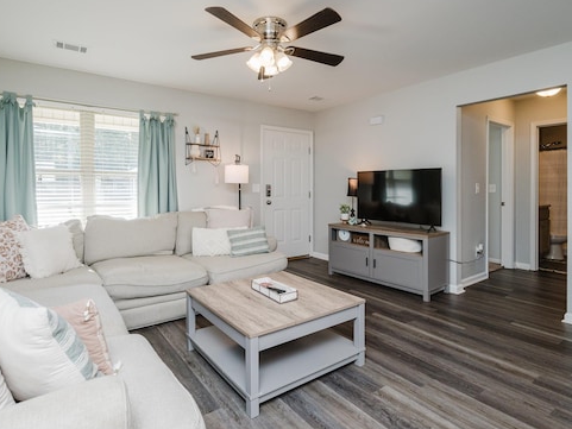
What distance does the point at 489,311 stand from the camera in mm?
3354

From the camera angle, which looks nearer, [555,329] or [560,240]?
[555,329]

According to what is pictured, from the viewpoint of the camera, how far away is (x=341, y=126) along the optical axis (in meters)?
5.25

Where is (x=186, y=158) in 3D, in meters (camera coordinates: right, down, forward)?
(-1.31, -0.73, 4.35)

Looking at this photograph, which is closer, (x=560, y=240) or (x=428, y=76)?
(x=428, y=76)

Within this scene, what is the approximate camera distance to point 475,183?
14.2 feet

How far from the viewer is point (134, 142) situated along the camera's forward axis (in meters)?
4.04

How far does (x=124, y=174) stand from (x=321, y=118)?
3.20 metres

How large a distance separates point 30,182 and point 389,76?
4.01 m

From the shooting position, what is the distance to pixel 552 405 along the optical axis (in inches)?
75.8

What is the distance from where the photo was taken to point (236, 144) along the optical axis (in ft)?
15.9

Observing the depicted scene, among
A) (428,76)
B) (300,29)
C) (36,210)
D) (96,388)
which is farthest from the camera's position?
(428,76)

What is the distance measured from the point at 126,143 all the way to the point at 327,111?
310cm

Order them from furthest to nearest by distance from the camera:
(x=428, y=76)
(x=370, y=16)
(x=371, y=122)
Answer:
(x=371, y=122) → (x=428, y=76) → (x=370, y=16)

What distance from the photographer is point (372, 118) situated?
476 cm

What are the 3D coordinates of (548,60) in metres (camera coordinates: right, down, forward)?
(2.37, -1.40, 3.23)

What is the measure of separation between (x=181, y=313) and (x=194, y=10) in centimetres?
244

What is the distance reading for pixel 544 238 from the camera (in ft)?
17.8

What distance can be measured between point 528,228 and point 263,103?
4163 mm

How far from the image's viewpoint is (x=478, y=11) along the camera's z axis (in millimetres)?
2553

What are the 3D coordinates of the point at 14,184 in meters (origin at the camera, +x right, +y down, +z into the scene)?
(-2.69, -0.29, 3.21)

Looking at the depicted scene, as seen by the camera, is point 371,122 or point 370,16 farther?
point 371,122

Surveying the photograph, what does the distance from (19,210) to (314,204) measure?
4039 millimetres
